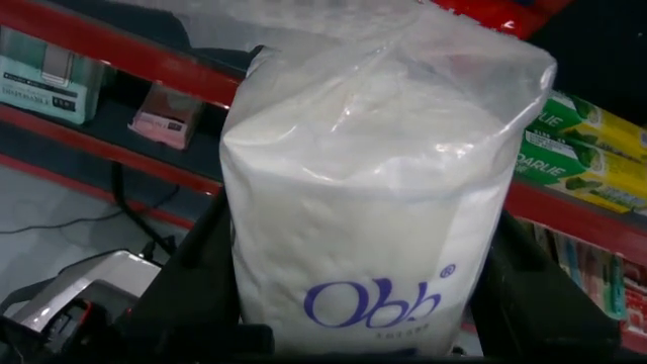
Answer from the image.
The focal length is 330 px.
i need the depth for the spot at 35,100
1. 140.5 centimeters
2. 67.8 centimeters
2. 67.8 centimeters
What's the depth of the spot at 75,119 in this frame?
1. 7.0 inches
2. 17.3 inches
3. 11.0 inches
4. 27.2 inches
4. 27.2 inches
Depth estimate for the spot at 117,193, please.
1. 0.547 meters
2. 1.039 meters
2. 1.039 meters
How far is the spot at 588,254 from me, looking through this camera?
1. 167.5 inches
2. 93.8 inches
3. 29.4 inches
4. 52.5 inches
3. 29.4 inches
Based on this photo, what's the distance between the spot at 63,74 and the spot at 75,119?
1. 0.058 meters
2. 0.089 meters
2. 0.089 meters
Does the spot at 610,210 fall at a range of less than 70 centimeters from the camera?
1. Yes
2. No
1. Yes
